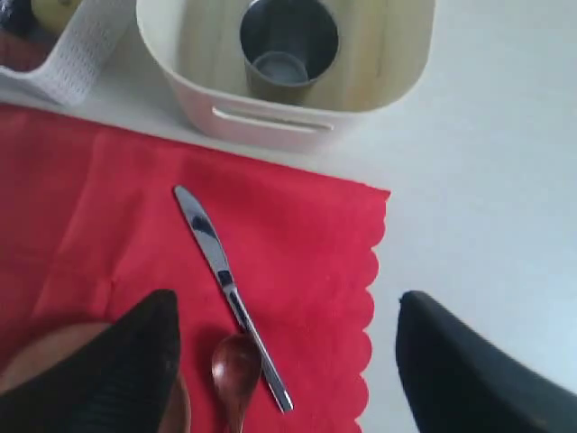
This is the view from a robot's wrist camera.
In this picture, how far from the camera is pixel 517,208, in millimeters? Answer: 412 millimeters
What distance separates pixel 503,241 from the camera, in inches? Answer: 16.0 inches
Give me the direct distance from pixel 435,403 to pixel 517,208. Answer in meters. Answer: 0.366 meters
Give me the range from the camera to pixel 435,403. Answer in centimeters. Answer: 9.6 centimeters
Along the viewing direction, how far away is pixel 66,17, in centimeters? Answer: 32.8 centimeters
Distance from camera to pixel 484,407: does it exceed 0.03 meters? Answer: Yep
